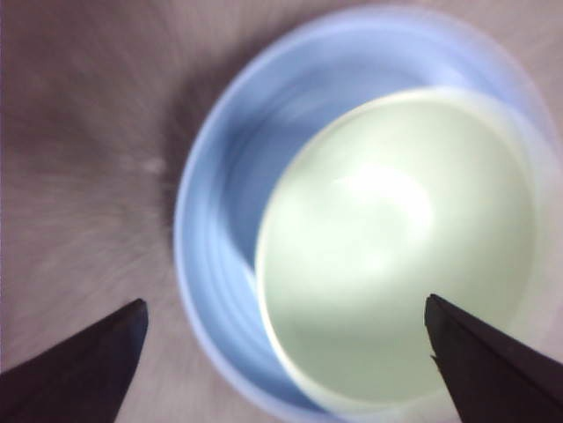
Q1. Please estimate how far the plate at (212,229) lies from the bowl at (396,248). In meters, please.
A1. 0.103

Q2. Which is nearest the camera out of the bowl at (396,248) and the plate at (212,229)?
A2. plate

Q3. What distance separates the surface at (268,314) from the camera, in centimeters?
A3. 16.2

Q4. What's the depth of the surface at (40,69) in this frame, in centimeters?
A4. 17.8

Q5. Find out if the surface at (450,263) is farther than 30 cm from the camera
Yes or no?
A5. No

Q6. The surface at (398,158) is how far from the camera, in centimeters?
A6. 20.7

